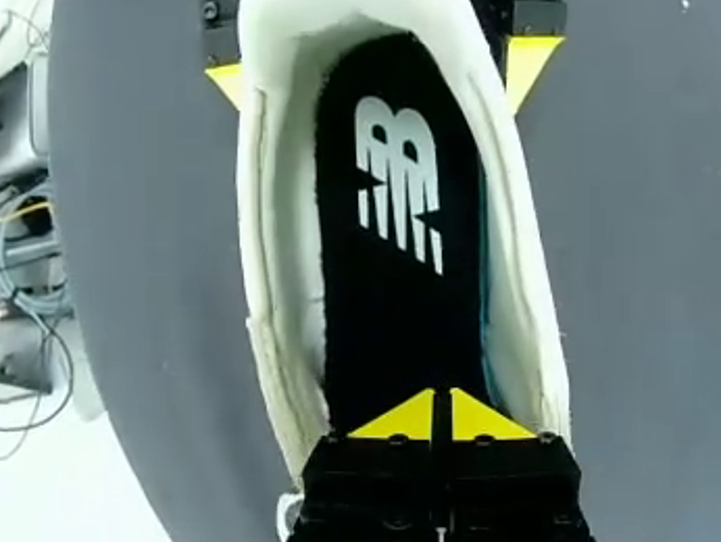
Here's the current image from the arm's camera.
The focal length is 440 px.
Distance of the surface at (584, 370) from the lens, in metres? 0.188 metres.
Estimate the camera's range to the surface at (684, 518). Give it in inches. 8.0 inches.
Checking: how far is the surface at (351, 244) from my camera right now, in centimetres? 15.0 centimetres.
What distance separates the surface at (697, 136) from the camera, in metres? 0.158 metres.
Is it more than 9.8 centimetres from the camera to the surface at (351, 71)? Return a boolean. True
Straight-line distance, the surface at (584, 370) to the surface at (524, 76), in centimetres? 13.8 centimetres.
